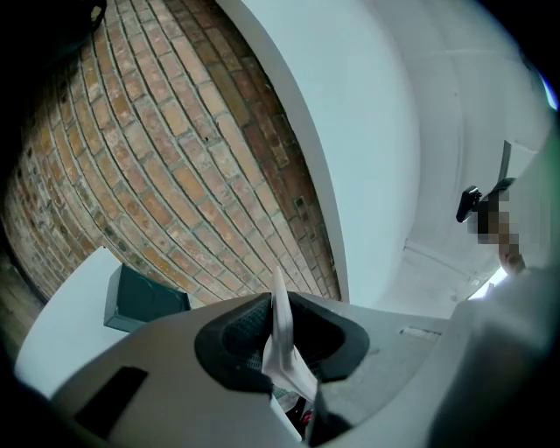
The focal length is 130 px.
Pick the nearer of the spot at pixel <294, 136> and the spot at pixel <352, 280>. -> The spot at pixel <294, 136>.
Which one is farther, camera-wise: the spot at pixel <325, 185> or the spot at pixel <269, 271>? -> The spot at pixel <269, 271>.
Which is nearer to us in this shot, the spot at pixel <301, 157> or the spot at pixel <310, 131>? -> The spot at pixel <310, 131>.
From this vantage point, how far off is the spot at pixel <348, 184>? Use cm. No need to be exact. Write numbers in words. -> Forty-two centimetres.
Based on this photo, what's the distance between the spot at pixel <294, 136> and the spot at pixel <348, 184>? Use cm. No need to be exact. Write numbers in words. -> Twenty-six centimetres.
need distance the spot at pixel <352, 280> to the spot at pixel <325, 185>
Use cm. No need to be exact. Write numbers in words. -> Sixty-three centimetres.
